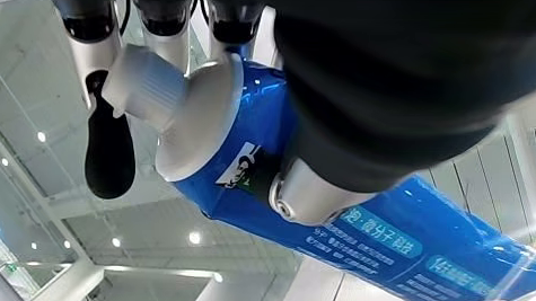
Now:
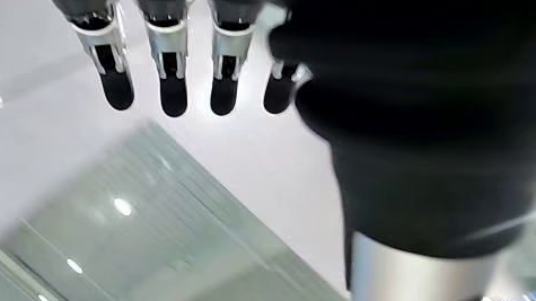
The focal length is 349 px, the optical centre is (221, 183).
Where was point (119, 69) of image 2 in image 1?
moved
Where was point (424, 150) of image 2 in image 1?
on the gripper
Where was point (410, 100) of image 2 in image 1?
on the gripper
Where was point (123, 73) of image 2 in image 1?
moved
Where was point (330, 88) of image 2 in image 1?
on the gripper
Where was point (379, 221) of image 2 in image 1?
on the gripper
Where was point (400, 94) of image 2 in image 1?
on the gripper
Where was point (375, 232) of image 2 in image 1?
on the gripper
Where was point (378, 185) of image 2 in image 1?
on the gripper
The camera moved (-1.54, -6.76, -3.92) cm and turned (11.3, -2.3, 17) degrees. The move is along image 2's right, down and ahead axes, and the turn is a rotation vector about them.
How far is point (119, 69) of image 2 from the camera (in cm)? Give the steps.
Same point in image 1: it moved, so can't triangulate
Estimated depth ≈ 15.0 cm
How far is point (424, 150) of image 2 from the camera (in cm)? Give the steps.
Same point in image 1: it moves with the camera, so can't triangulate
Estimated depth ≈ 6.0 cm
